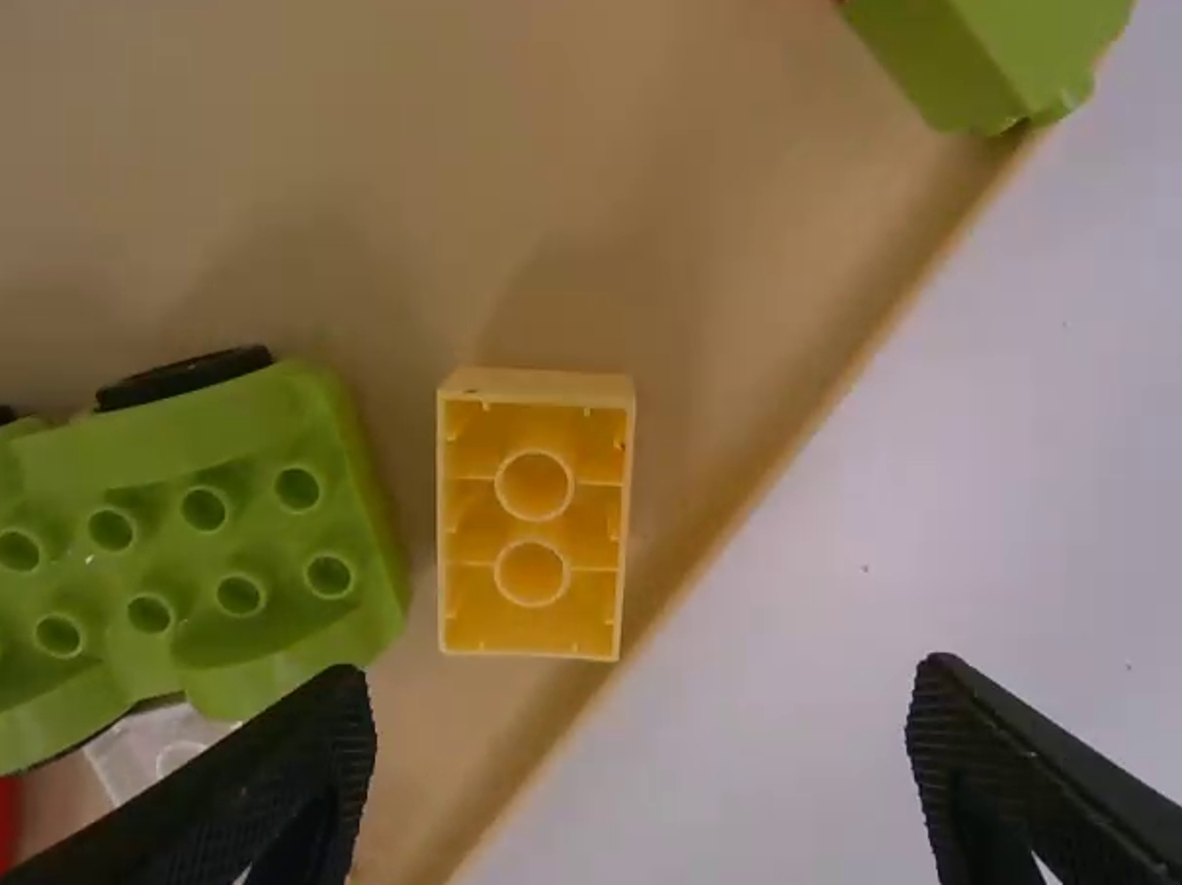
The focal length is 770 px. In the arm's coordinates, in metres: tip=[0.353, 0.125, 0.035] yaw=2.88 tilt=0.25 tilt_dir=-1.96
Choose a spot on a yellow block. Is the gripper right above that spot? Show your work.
Yellow block: pixel (532, 514)
Spot straight below the gripper: (637, 567)
Error right in the picture ≈ -0.018 m
Error up in the picture ≈ 0.012 m
Picture right, in the arm's axes = (cos(yaw), sin(yaw)) = (cos(2.88), sin(2.88)) = (-0.966, 0.259)
Picture up, in the arm's axes = (-sin(yaw), cos(yaw)) = (-0.259, -0.966)
Move = error right * picture right + error up * picture up = -0.018 * (-0.966, 0.259) + 0.012 * (-0.259, -0.966) = (0.014, -0.016) m
New position = tip + move = (0.353, 0.125) + (0.014, -0.016) = (0.367, 0.109) m
Distance to move = sqrt(0.014^2 + (-0.016)^2) = 0.021 m
Lined up (within 0.02 m)? 0.021 >= 0.02, so no
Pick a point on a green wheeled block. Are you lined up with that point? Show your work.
Green wheeled block: pixel (206, 536)
Spot straight below the gripper: (637, 567)
Error right in the picture ≈ -0.073 m
Error up in the picture ≈ 0.008 m
Picture right, in the arm's axes = (cos(yaw), sin(yaw)) = (cos(2.88), sin(2.88)) = (-0.966, 0.259)
Picture up, in the arm's axes = (-sin(yaw), cos(yaw)) = (-0.259, -0.966)
Move = error right * picture right + error up * picture up = -0.073 * (-0.966, 0.259) + 0.008 * (-0.259, -0.966) = (0.068, -0.027) m
New position = tip + move = (0.353, 0.125) + (0.068, -0.027) = (0.421, 0.098) m
Distance to move = sqrt(0.068^2 + (-0.027)^2) = 0.073 m
Lined up (within 0.02 m)? 0.073 >= 0.02, so no
